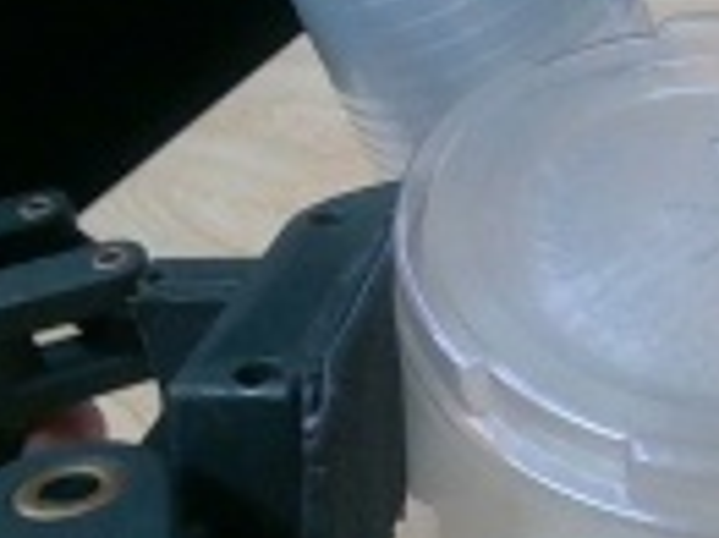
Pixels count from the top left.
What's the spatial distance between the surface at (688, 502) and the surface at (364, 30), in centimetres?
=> Approximately 13.2 centimetres.
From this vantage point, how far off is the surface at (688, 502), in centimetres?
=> 7.5 centimetres, roughly.
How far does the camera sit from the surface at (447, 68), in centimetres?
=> 19.2 centimetres.
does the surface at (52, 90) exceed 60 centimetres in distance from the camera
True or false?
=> True.
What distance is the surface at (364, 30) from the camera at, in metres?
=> Roughly 0.194 metres from the viewpoint.
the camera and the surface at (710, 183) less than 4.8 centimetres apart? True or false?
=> False.
